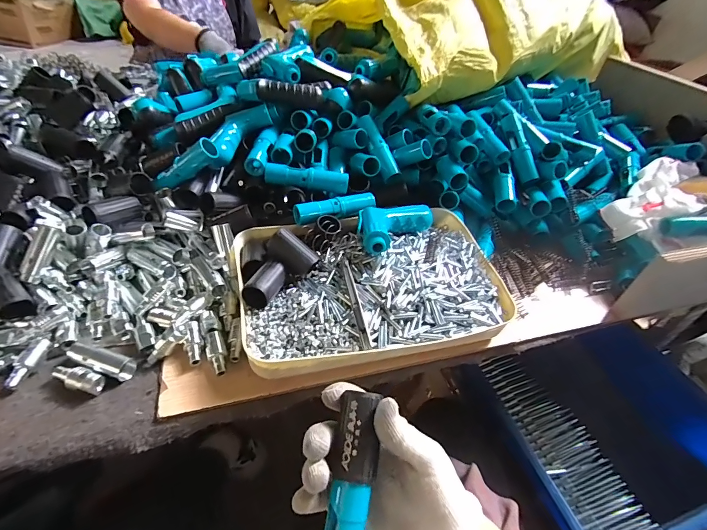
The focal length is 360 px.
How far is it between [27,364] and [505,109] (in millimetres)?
766

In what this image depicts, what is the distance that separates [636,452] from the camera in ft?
2.36

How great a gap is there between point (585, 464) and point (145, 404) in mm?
656

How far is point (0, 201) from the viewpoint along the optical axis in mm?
493

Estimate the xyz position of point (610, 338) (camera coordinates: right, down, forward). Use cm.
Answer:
(49.0, 14.0, 68.2)

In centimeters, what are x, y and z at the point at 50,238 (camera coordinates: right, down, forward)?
(-37.1, -3.3, 43.9)

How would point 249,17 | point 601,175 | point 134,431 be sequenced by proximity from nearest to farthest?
point 134,431
point 601,175
point 249,17

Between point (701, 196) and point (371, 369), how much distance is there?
54.4 cm

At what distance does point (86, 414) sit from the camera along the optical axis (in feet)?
1.17

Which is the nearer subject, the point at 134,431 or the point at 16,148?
the point at 134,431

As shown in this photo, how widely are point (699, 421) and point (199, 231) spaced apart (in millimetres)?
812

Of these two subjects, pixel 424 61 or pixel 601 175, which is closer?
pixel 424 61

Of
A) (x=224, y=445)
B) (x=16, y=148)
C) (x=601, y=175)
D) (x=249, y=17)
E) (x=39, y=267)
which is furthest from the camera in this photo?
(x=249, y=17)

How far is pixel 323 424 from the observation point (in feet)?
0.91

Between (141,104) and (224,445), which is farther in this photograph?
(224,445)

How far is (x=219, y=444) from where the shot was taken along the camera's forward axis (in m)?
0.76

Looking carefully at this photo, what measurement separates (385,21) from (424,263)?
463 millimetres

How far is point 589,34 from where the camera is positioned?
810 millimetres

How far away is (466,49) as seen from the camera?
58.9 centimetres

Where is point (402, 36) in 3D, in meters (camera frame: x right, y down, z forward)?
(0.081, -0.381, 0.599)

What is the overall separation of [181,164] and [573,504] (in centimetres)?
77.0

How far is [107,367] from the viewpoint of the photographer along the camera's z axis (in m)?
0.38

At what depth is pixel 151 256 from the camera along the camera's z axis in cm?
47.7
